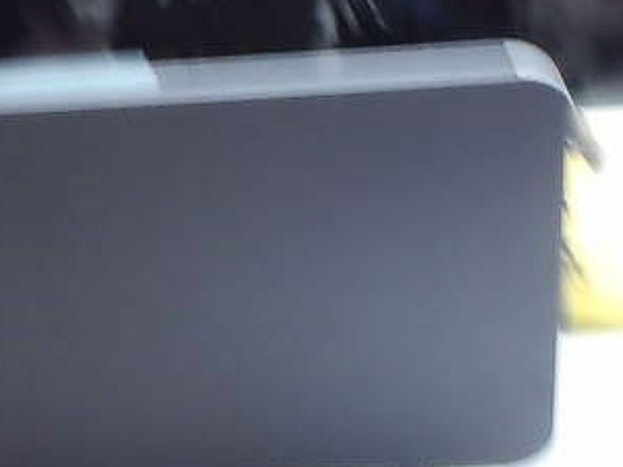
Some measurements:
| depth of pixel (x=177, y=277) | 604mm |
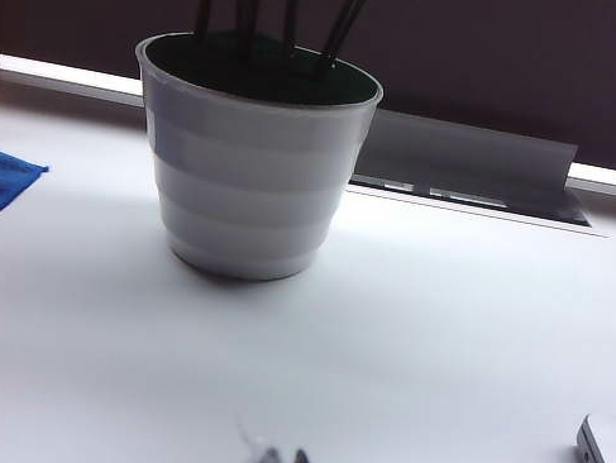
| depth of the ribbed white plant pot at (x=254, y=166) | 340mm |
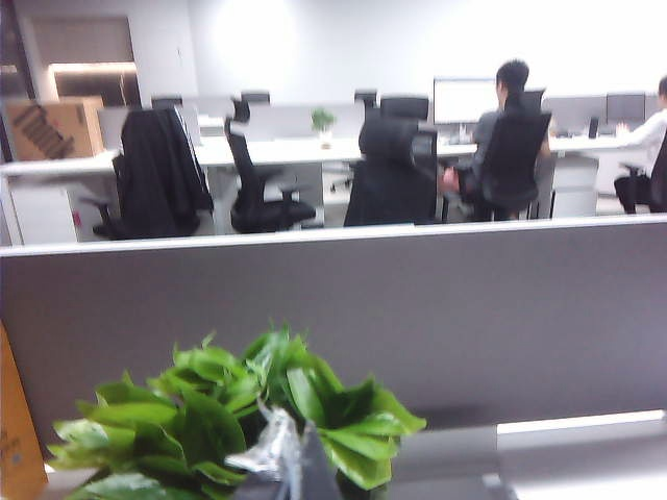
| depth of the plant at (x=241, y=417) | 352mm |
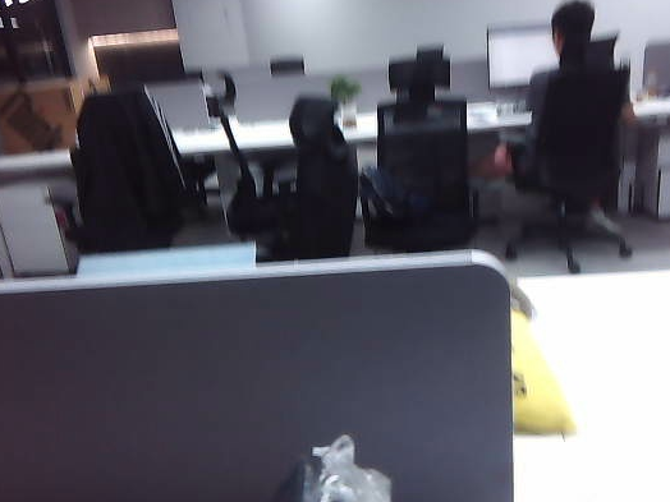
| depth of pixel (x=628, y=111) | 3298mm |
